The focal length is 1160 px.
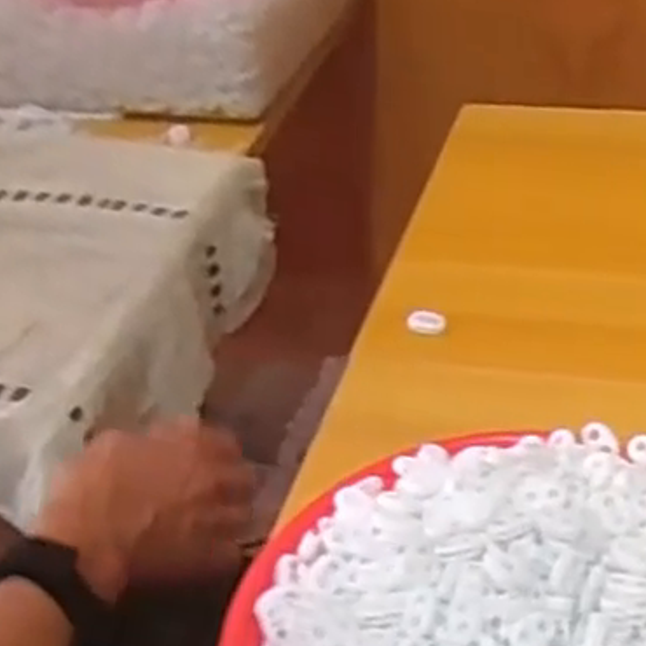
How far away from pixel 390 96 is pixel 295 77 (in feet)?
0.662

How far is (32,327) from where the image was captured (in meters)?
0.711

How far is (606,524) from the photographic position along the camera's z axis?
49.2 cm

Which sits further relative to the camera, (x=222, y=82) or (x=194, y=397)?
(x=222, y=82)

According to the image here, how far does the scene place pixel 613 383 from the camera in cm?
64.1

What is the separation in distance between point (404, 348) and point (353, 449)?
0.255ft

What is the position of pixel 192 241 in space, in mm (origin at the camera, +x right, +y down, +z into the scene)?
(-83, -51, 778)

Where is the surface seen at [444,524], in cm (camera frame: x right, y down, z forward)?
(5.3, 8.9, 50.3)

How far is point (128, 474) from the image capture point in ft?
1.976

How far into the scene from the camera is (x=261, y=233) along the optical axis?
0.846 meters

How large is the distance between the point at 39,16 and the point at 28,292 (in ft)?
0.733

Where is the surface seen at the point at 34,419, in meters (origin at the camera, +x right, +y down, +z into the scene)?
(-0.158, 0.055, 0.659)

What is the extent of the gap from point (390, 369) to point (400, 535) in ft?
0.527

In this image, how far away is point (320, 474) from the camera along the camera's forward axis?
0.595 meters

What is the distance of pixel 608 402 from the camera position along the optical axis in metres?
0.632

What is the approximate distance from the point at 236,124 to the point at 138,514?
360 millimetres

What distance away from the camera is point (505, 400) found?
0.639 meters

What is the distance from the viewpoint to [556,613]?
475 millimetres

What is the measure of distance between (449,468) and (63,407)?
242mm
